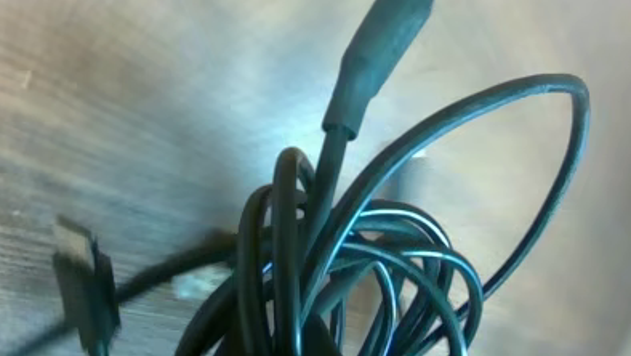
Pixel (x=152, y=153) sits 0.131 meters from the camera.
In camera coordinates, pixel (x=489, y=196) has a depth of 0.276 meters.
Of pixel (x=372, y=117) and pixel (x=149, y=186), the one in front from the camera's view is pixel (x=149, y=186).
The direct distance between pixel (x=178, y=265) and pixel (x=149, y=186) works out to 0.029 meters.
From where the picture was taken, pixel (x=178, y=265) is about 0.151 meters away.
